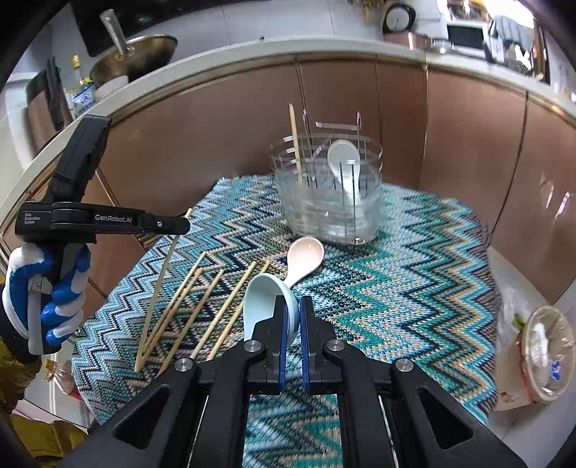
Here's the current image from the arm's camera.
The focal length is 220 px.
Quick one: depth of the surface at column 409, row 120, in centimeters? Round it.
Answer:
70 cm
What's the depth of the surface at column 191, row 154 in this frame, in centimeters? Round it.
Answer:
47 cm
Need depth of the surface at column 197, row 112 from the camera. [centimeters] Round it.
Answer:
42 cm
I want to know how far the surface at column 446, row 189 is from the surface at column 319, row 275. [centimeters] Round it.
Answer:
91 cm
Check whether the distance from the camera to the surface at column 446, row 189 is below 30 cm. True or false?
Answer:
false
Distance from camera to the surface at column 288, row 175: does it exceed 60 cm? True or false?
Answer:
false
